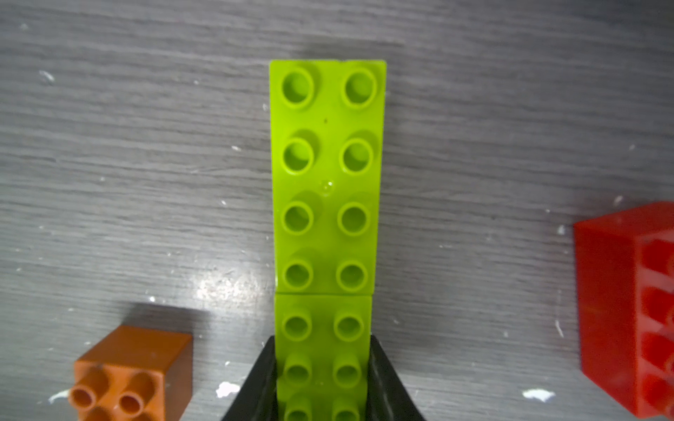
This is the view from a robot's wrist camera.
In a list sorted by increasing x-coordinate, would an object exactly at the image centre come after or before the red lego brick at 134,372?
after
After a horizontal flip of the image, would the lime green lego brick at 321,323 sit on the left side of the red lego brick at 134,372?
yes
